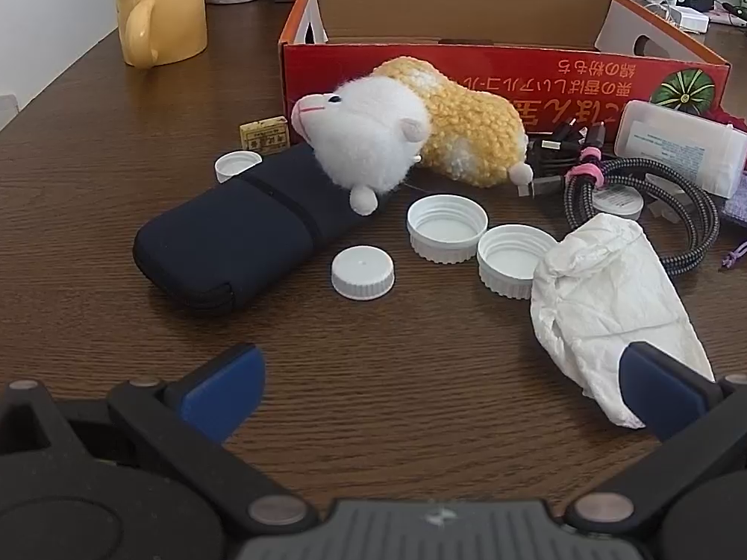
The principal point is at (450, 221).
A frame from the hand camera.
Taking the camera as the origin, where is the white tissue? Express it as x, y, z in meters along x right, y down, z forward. 0.074, 0.041, 0.236
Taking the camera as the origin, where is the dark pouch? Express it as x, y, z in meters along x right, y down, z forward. -0.098, 0.012, 0.244
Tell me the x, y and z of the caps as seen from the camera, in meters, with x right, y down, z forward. 0.002, 0.009, 0.281
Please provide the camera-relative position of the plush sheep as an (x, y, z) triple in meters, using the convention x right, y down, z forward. -0.015, -0.032, 0.264
